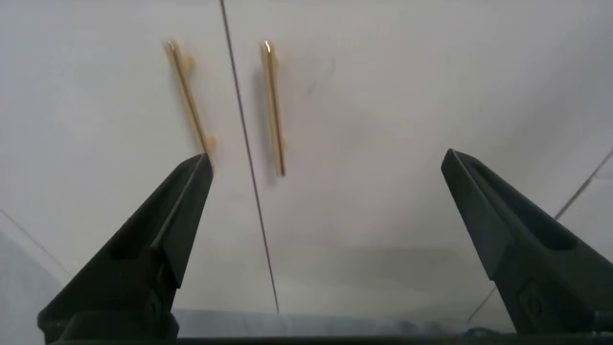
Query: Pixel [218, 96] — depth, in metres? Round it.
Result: Its depth is about 0.30 metres.
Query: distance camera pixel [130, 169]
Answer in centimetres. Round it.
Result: That's 38 centimetres.
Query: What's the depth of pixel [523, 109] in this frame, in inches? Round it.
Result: Its depth is about 12 inches.
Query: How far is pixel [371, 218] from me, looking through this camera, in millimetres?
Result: Pixel [371, 218] sits about 444 millimetres away.
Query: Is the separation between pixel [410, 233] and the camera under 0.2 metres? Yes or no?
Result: No
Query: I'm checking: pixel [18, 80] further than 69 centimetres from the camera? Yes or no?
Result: No
